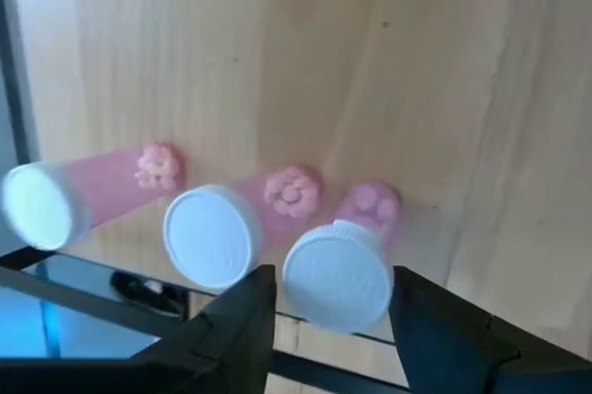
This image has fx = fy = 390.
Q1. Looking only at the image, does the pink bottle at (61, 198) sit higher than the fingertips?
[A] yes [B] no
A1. [A] yes

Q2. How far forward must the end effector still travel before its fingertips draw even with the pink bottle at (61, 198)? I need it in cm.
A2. 0.8 centimeters

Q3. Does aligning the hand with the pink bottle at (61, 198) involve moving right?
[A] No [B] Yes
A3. [A] No

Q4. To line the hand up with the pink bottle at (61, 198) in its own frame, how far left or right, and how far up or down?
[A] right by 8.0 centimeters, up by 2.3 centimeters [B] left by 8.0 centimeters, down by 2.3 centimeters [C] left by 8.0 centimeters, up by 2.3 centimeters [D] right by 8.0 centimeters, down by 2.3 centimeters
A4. [C] left by 8.0 centimeters, up by 2.3 centimeters

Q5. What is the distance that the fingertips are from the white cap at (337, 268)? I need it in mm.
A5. 23 millimeters

